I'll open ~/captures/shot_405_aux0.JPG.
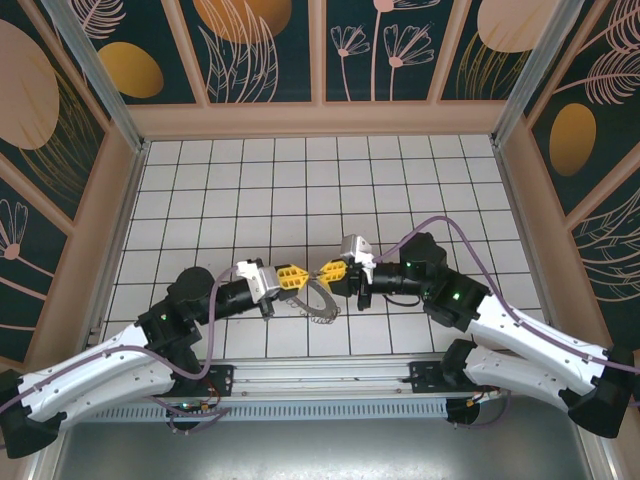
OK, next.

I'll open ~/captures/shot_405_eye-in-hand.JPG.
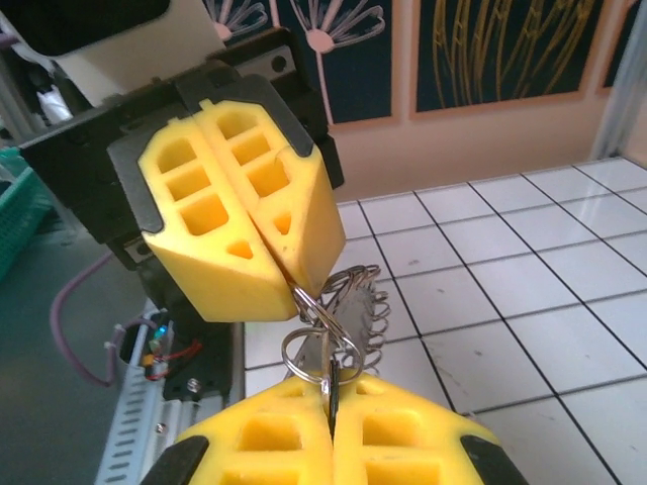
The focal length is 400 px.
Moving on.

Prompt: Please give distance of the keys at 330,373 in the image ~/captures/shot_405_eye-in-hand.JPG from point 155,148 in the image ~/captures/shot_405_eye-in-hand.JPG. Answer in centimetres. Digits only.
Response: 7.8

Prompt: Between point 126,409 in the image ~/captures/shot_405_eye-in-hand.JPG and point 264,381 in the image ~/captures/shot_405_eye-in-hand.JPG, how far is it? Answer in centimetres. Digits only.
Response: 14.4

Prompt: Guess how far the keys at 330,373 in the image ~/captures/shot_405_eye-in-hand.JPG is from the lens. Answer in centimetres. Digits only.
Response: 8.4

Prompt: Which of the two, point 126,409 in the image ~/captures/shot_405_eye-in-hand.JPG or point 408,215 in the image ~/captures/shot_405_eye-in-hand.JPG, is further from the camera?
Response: point 408,215 in the image ~/captures/shot_405_eye-in-hand.JPG

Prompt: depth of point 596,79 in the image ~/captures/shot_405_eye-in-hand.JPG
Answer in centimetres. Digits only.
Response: 71.5

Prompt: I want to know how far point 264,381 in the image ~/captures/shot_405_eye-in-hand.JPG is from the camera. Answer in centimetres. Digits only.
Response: 42.2

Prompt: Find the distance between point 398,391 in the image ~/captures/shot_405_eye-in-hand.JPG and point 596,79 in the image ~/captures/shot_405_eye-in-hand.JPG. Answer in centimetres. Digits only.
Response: 86.3

